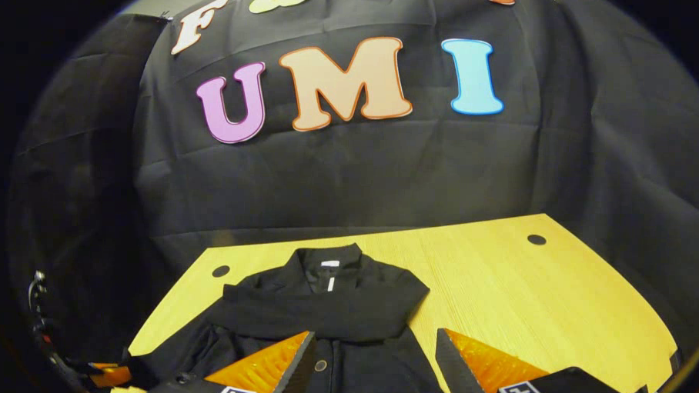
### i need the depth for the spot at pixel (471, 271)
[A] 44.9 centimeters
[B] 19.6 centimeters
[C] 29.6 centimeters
[A] 44.9 centimeters

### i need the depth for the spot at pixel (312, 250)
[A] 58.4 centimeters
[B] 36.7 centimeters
[A] 58.4 centimeters

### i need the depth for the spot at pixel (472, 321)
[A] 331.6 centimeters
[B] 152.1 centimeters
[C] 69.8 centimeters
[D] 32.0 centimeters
[D] 32.0 centimeters

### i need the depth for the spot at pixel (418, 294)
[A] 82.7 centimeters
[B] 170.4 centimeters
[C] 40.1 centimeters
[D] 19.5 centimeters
[C] 40.1 centimeters

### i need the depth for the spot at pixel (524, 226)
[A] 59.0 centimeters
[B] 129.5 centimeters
[A] 59.0 centimeters

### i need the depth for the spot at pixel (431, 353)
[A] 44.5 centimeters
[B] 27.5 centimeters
[B] 27.5 centimeters

